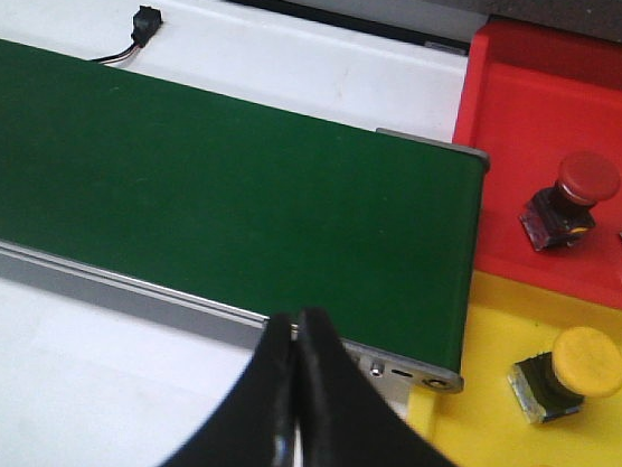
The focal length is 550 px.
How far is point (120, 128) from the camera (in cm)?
37.1
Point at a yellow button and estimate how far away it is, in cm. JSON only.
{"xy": [590, 363], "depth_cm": 29.0}
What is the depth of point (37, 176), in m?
0.350
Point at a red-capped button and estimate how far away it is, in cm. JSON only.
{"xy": [590, 178], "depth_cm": 35.1}
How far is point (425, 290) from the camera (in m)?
0.318
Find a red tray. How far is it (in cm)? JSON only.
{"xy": [547, 94], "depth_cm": 49.0}
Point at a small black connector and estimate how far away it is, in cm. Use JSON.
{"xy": [147, 20], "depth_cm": 52.0}
